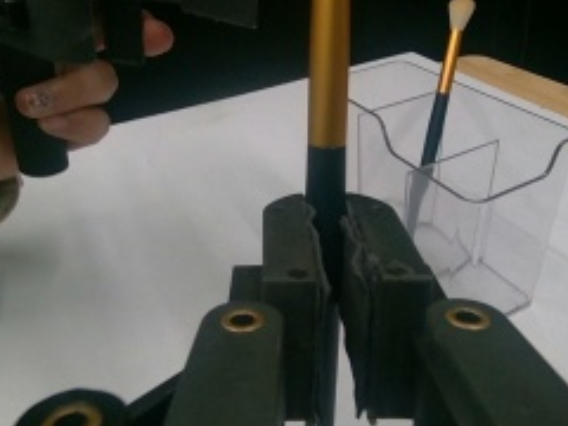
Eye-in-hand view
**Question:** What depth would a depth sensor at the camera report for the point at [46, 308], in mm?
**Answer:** 304 mm.

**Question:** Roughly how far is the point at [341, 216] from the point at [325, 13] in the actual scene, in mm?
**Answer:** 32 mm.

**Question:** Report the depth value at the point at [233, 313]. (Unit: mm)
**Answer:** 67 mm.

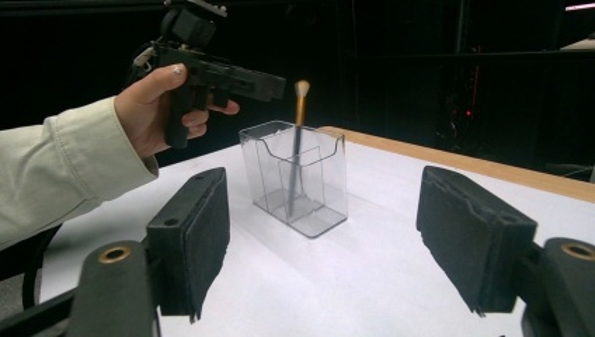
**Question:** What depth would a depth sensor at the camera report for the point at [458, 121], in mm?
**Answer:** 1898 mm.

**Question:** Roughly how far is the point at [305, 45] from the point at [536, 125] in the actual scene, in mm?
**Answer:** 1183 mm.

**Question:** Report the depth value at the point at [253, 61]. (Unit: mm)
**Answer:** 1237 mm.

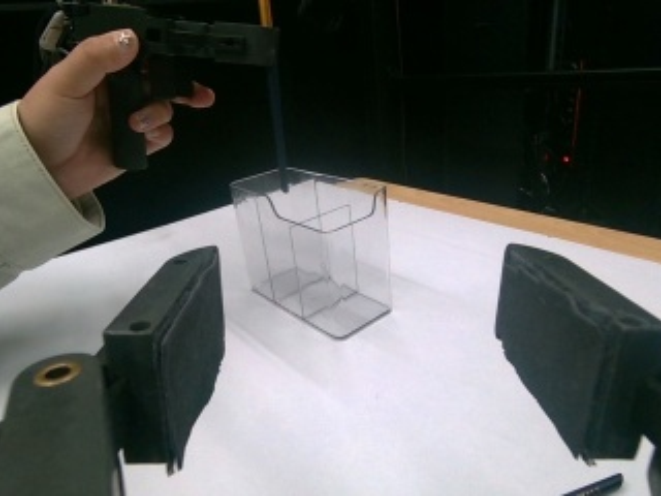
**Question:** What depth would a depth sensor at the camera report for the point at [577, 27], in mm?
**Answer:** 1713 mm.

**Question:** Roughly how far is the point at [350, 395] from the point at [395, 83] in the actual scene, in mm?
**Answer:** 1422 mm.

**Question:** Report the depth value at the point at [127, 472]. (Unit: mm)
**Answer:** 236 mm.

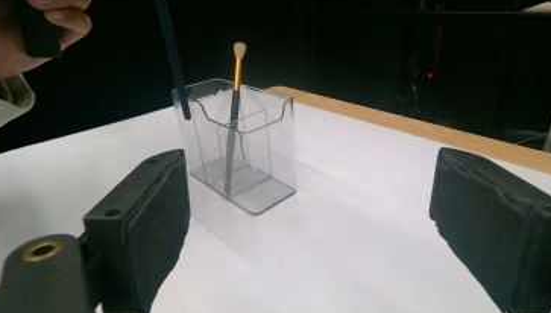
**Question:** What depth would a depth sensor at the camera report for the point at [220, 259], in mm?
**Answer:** 268 mm.

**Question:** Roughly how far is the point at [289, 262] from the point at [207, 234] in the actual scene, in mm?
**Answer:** 81 mm.

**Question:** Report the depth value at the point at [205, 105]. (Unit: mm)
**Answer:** 354 mm.

